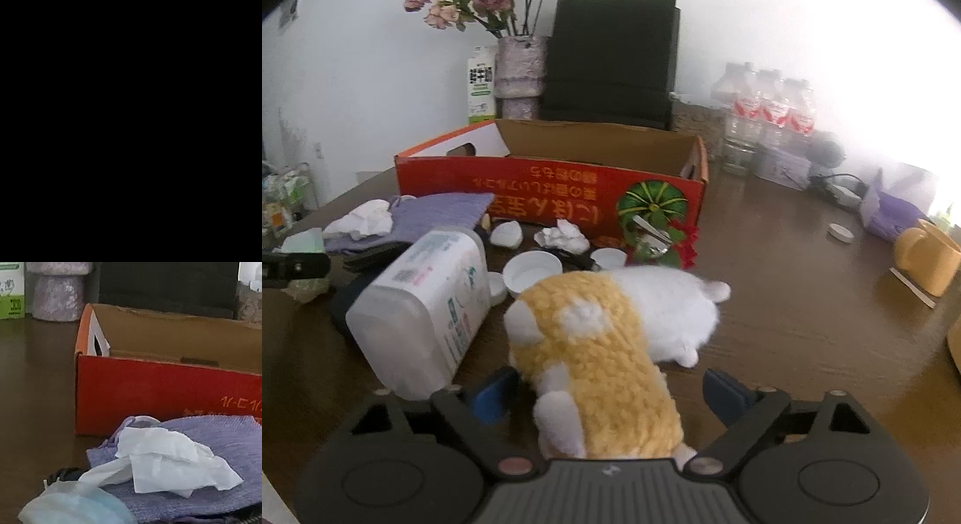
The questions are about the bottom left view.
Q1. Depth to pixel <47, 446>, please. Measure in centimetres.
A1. Estimated at 28 cm.

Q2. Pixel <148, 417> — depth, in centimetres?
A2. Roughly 25 cm.

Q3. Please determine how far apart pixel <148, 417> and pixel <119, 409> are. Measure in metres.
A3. I get 0.04 m.

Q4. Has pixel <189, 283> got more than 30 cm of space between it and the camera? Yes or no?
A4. yes

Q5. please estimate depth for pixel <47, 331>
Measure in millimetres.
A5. About 595 mm from the camera.

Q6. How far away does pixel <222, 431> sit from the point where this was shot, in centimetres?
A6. I'd say 24 cm.

